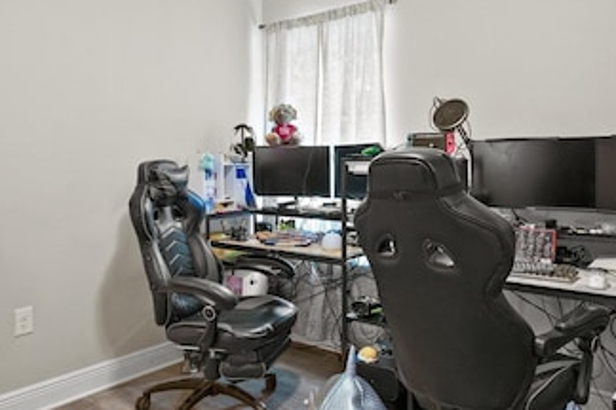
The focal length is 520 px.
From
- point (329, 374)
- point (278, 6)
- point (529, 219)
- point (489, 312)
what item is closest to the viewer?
point (489, 312)

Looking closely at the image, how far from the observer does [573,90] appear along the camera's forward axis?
98.1 inches

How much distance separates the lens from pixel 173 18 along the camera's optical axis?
10.8ft

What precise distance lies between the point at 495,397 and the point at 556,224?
1158 mm

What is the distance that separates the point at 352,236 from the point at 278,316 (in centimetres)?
64

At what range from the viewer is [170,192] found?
2702 millimetres

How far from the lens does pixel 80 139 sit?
2900 mm

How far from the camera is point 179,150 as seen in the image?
3.41 m

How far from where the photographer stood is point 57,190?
283cm

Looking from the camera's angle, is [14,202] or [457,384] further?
[14,202]

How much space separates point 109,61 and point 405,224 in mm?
2212

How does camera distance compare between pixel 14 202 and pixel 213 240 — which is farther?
pixel 213 240

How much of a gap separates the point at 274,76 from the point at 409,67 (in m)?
1.12

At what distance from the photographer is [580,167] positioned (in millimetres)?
2248

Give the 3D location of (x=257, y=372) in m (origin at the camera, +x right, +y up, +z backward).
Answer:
(-0.21, -0.73, -2.43)

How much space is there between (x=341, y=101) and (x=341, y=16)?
576 millimetres

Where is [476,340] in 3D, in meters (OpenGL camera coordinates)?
(0.49, -0.39, -1.53)

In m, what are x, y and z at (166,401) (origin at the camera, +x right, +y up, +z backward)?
(-0.72, -1.00, -2.88)

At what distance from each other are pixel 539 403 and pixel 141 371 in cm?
240

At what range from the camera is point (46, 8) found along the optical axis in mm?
2701

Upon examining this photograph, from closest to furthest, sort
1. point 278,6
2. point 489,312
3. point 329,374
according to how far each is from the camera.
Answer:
1. point 489,312
2. point 329,374
3. point 278,6

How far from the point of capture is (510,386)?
5.07 feet

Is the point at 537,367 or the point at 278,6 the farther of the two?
the point at 278,6
